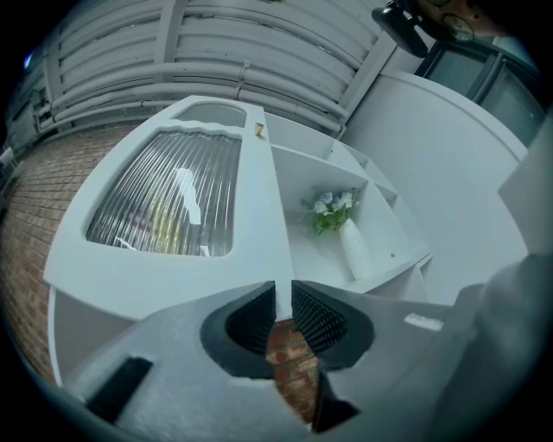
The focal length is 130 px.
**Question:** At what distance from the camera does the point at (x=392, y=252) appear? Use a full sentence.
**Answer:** Seen from the camera, the point at (x=392, y=252) lies at a depth of 12.8 inches.

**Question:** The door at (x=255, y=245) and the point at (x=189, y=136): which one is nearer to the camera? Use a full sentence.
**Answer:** Comparing how far the door at (x=255, y=245) and the point at (x=189, y=136) are from the camera, the nearer is the door at (x=255, y=245).

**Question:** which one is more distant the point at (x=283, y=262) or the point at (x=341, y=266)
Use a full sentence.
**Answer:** Of the point at (x=283, y=262) and the point at (x=341, y=266), the more distant from the viewpoint is the point at (x=341, y=266).

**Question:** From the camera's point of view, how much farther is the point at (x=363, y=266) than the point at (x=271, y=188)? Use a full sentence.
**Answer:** The point at (x=363, y=266) is farther from the camera than the point at (x=271, y=188) by 6.8 inches.

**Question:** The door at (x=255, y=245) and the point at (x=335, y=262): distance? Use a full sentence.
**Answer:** The distance of the door at (x=255, y=245) from the point at (x=335, y=262) is about 17.0 inches.

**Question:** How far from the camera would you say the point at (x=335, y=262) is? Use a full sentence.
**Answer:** Measured from the camera, the point at (x=335, y=262) is 18.1 inches away.

